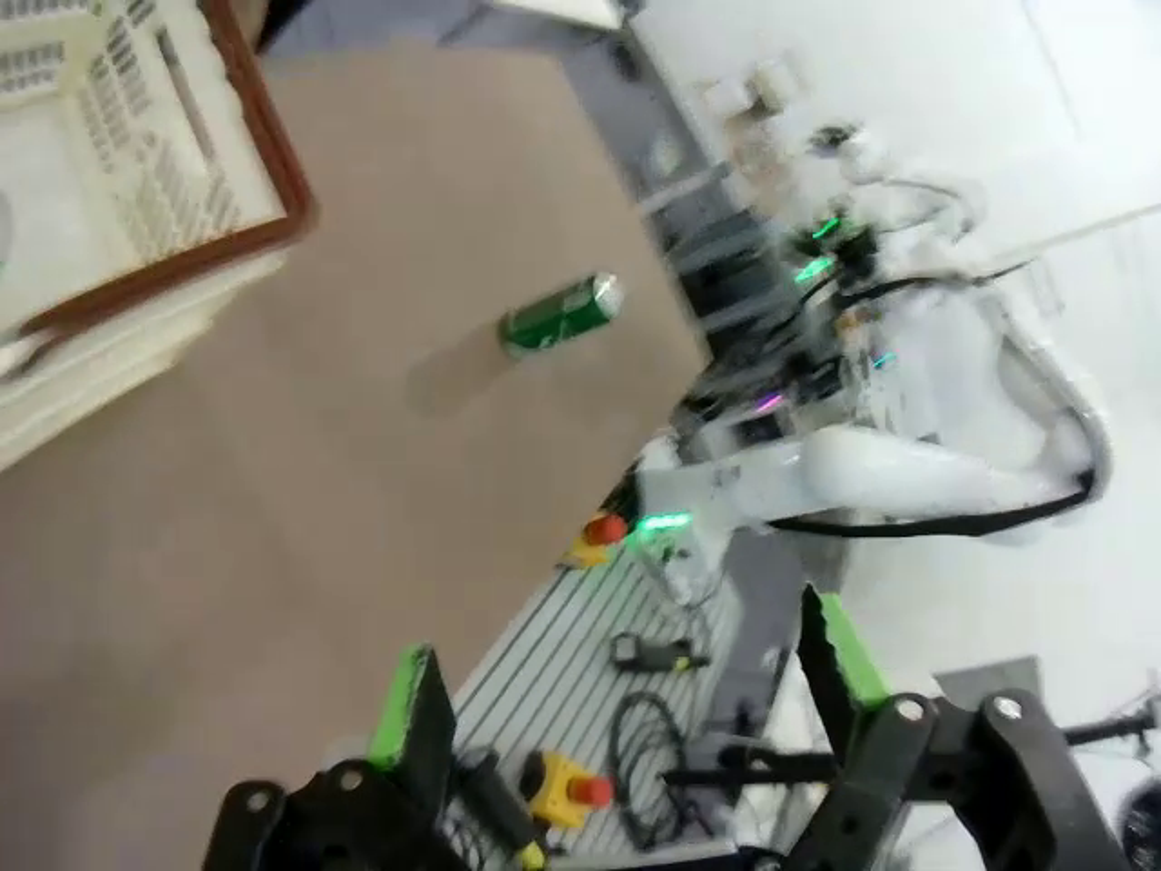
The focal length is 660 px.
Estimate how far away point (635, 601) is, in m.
1.00
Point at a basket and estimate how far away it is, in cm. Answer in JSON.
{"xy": [155, 191], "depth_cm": 32.1}
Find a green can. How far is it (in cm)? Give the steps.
Pixel: (583, 307)
Opposite edges: (553, 294), (571, 335)
Apparent size = √((571 - 553)² + (335 - 294)²) = 45 px
Real size ≈ 4.6 cm
Depth = focal length × real size / apparent size = 660 × 4.6 / 45 = 67.5 cm
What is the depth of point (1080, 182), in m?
3.13
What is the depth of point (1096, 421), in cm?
64.7
